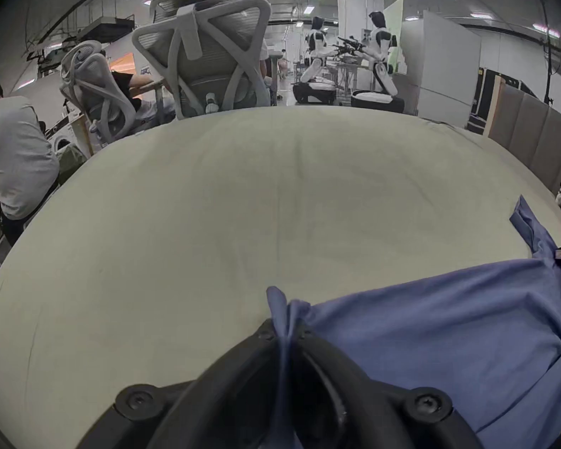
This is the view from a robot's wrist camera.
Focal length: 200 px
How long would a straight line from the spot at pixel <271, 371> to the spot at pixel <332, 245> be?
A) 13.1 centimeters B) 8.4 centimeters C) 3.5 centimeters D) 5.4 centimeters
A
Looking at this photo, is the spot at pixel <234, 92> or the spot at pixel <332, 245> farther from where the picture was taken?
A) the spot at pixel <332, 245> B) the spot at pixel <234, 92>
B
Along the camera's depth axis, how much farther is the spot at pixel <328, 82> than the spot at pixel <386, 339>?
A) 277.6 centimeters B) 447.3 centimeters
A
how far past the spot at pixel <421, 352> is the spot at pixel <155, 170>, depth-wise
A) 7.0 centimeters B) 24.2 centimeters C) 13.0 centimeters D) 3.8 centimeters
B
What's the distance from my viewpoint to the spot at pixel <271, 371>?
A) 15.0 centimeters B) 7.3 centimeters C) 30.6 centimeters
B
